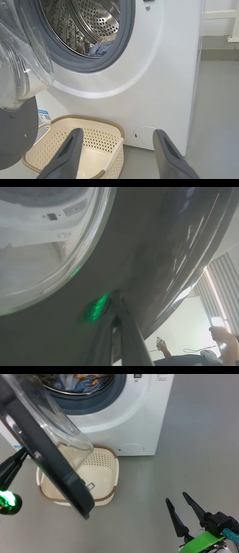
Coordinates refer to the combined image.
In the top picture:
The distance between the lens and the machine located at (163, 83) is 396mm.
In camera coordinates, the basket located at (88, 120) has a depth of 560mm.
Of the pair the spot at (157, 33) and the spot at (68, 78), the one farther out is the spot at (68, 78).
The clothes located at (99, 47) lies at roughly 550mm from the camera.
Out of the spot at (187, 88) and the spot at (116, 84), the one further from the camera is the spot at (116, 84).
